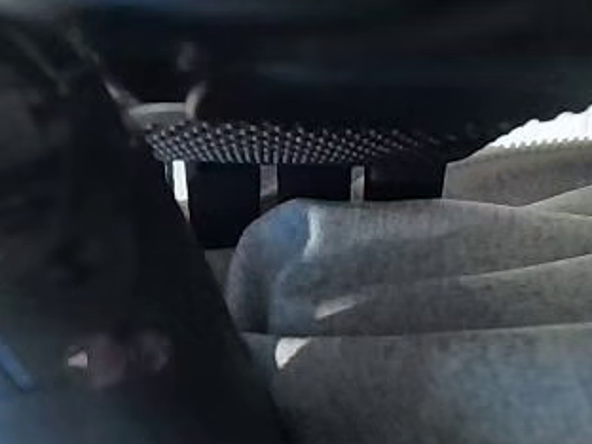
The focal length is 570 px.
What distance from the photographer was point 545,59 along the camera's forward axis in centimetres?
6.6

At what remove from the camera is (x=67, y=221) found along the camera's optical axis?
56mm

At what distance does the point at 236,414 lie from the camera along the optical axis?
67 millimetres

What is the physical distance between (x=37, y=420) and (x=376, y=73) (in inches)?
2.04

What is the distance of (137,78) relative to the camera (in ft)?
0.210

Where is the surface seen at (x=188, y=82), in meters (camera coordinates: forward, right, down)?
(0.065, -0.012, -0.014)

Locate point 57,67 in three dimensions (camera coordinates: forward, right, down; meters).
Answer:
(0.059, -0.023, -0.014)

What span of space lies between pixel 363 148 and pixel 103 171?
1.44 inches

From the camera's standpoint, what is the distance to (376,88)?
6.7 cm

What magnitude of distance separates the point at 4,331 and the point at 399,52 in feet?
0.158

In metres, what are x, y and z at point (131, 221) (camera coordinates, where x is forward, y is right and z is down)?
(0.061, -0.017, 0.000)

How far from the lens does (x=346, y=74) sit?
64 mm

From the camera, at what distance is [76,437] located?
0.059 meters

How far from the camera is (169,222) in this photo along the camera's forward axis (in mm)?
65

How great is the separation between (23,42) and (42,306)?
2.5cm

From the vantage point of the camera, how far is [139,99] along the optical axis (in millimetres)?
66

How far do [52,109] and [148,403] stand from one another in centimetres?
3.1
